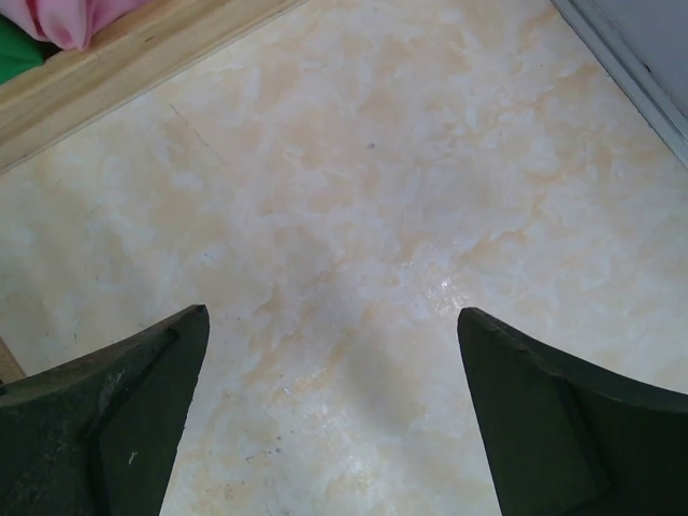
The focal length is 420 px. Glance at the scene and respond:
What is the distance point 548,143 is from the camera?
29.4cm

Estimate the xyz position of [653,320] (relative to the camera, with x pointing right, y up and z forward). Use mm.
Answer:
(206, -39, 277)

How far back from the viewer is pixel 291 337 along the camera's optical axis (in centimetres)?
28.9

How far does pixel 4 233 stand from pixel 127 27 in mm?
177

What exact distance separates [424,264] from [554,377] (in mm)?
206

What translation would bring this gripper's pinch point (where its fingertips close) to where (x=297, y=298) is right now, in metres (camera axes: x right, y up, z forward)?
(-0.028, -0.005, 0.143)

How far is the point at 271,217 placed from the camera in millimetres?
299

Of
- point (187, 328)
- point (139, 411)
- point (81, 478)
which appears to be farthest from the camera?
point (187, 328)

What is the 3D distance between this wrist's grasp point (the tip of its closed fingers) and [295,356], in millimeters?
148

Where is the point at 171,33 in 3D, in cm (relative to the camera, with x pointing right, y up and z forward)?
(-11.5, 15.2, 27.9)

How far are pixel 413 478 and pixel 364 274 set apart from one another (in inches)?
5.44

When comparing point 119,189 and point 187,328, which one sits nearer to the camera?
point 187,328

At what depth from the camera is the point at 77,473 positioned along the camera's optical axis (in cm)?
7.8

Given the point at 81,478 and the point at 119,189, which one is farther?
the point at 119,189

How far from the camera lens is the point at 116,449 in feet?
0.298

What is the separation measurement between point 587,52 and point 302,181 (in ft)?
0.740

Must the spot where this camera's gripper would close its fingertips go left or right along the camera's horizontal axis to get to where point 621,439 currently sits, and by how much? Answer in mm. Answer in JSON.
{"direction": "right", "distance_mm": 47}

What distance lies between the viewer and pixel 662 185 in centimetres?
28.6

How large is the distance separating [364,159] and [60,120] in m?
0.218

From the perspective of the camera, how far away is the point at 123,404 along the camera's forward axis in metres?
0.093

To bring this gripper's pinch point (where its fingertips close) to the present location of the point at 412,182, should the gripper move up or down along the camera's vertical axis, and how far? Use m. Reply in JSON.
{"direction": "up", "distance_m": 0.076}

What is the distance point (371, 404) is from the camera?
0.281 meters

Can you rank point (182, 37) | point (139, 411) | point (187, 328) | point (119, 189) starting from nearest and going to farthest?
1. point (139, 411)
2. point (187, 328)
3. point (182, 37)
4. point (119, 189)

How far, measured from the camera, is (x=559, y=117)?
0.969 feet

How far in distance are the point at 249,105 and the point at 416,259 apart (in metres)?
0.166

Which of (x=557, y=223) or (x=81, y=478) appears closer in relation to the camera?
(x=81, y=478)

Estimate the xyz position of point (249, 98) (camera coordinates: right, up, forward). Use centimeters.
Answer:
(-6.9, 12.1, 31.0)
